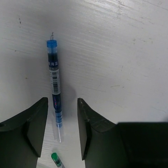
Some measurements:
What's the distance from the claw tips to the thin blue pen at x=54, y=80? A rough figure will do. Don't use digits.

twenty-three millimetres

